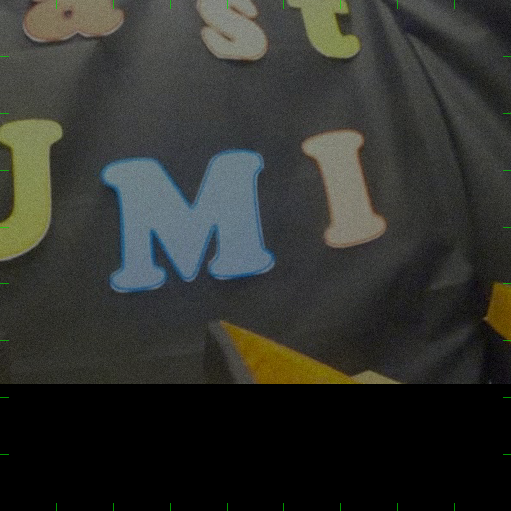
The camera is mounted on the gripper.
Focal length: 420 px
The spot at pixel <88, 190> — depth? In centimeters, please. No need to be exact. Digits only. 82
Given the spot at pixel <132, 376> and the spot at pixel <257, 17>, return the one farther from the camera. spot at pixel <257, 17>
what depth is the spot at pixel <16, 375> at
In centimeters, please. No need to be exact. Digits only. 69
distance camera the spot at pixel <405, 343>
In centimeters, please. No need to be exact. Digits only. 89
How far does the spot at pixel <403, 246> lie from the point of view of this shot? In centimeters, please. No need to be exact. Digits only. 108
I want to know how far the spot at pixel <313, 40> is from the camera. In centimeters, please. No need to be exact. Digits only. 119
